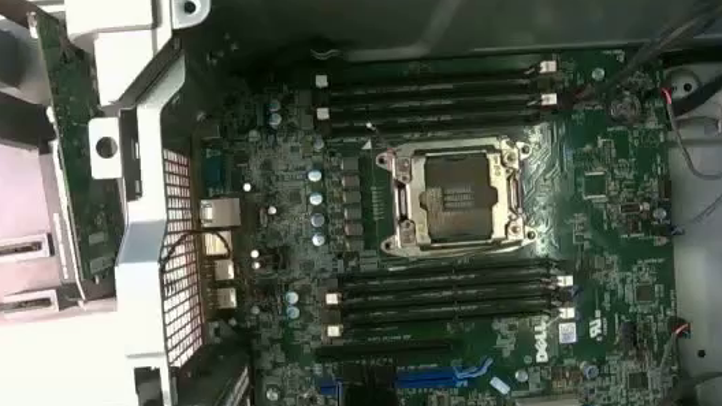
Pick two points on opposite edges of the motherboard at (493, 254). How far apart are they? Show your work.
Real size ~ 30.0 cm
Edges: (216, 267), (672, 247)
Apparent size = sqrt((672 - 216)**2 + (267 - 247)**2) = 456 px
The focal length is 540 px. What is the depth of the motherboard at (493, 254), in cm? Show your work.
Depth = focal length * real size / apparent size = 540 * 30.0 / 456 = 35.5 cm
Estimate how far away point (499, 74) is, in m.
0.348
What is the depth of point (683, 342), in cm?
36.7
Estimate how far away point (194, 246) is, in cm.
31.5
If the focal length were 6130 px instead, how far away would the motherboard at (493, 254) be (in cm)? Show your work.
Depth = focal length * real size / apparent size = 6130 * 30.0 / 456 = 403.3 cm
